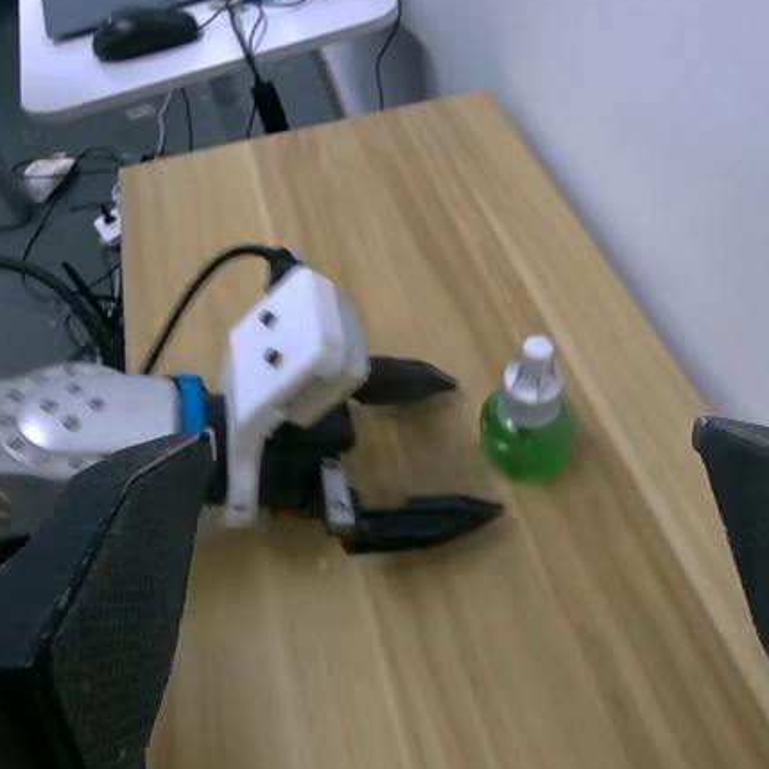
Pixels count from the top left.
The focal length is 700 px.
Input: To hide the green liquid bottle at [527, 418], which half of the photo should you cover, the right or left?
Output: right
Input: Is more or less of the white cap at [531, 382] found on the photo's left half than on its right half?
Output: less
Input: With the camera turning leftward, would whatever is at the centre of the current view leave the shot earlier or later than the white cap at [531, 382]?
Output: later
